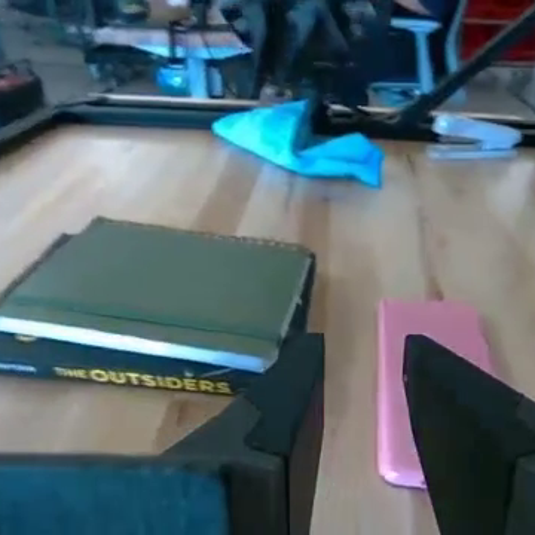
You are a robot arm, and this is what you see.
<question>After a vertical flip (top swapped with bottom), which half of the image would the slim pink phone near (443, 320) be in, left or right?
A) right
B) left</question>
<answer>A)</answer>
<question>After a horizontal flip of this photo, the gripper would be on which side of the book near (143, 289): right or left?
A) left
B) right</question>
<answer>A)</answer>
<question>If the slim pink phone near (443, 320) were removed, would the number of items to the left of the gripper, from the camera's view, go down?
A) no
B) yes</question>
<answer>A)</answer>
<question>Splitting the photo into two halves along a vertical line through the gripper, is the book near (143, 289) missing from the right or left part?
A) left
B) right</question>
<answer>B)</answer>
